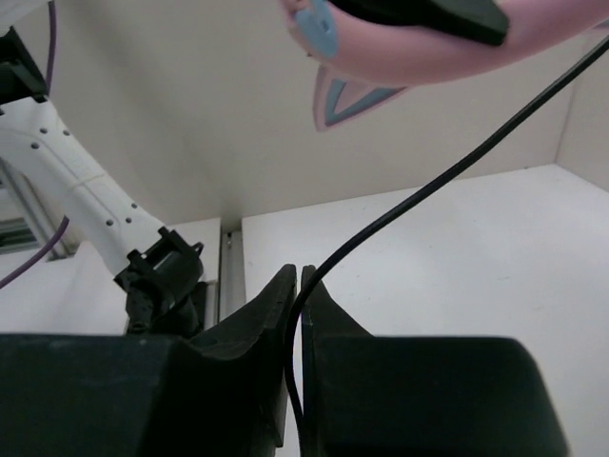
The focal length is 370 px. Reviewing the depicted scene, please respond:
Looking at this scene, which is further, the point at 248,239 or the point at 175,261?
the point at 248,239

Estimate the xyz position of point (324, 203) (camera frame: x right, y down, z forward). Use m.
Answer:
(0.025, -0.046, 0.771)

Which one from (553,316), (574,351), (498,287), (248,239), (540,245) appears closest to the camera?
(574,351)

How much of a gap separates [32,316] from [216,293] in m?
0.281

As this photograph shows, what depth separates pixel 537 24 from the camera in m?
0.165

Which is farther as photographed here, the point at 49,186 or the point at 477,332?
the point at 477,332

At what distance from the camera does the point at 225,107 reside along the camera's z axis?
63.1 centimetres

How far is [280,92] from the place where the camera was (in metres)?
0.639

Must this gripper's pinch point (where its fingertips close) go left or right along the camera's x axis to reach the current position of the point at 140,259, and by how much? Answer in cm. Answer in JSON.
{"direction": "left", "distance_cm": 17.9}

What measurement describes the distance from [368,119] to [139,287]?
0.491 metres

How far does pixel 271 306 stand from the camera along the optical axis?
98 mm

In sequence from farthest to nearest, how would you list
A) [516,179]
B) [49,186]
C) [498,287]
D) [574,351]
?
[516,179] > [498,287] > [574,351] > [49,186]

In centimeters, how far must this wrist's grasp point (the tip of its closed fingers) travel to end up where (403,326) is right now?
37.4

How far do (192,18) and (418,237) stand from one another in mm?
496

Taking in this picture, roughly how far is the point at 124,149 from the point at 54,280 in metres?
0.256

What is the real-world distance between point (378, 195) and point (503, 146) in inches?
11.32

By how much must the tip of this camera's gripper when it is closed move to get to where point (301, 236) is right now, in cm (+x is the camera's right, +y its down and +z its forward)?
(-1.5, 0.1, 53.0)

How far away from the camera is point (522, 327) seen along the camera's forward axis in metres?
0.461

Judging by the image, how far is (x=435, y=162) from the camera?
0.770 m

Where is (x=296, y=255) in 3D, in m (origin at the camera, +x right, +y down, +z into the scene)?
(-0.028, 0.050, 0.632)

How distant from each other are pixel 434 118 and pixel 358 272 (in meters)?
0.354

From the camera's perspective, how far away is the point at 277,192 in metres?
0.737

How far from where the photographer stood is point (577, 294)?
499mm

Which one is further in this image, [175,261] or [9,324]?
[9,324]

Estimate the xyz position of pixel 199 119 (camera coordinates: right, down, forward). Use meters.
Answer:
(-0.193, -0.181, 0.634)

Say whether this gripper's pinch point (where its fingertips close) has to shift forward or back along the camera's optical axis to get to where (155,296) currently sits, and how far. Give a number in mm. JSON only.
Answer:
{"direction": "forward", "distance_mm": 257}

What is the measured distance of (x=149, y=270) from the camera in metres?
0.400
